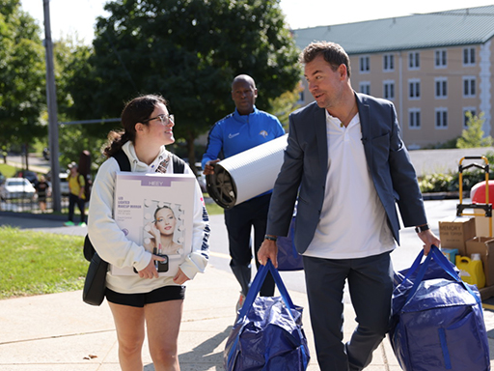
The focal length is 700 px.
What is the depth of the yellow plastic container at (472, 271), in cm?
680.5
